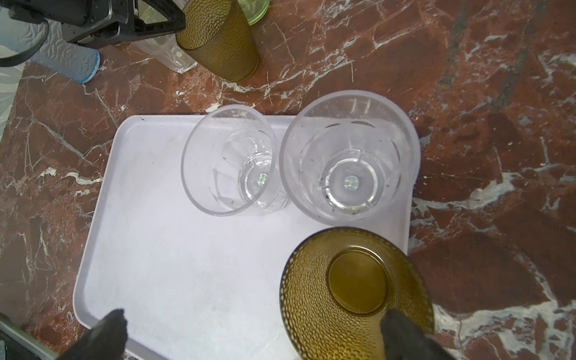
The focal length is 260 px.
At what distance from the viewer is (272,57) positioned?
312mm

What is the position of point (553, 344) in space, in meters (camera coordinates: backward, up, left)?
(-0.202, -0.103, -0.174)

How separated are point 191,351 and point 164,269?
0.09 m

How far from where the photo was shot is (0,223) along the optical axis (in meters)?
0.42

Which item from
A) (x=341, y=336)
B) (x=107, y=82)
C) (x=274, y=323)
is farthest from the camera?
(x=107, y=82)

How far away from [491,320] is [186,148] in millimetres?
261

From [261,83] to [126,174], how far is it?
8.91 inches

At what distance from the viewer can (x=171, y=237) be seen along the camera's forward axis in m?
0.30

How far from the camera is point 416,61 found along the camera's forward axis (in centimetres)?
26.4

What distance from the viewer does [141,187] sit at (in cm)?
32.9

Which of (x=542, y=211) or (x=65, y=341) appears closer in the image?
(x=542, y=211)

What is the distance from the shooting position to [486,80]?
0.805 ft

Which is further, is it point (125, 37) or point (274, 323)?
point (274, 323)

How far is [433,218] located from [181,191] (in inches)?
10.45

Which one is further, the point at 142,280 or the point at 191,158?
the point at 142,280

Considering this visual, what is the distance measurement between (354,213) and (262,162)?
10.5 centimetres

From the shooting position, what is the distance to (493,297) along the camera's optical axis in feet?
0.70

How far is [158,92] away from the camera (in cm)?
35.9

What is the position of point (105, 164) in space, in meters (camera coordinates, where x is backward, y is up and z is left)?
(-0.363, 0.023, 0.285)

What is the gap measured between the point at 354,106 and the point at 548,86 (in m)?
0.16

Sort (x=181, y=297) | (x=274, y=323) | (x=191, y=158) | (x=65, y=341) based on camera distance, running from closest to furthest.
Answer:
(x=191, y=158) → (x=274, y=323) → (x=181, y=297) → (x=65, y=341)

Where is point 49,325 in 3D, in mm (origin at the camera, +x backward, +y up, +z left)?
(-331, -200, 348)

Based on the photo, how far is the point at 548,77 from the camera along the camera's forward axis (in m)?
0.23
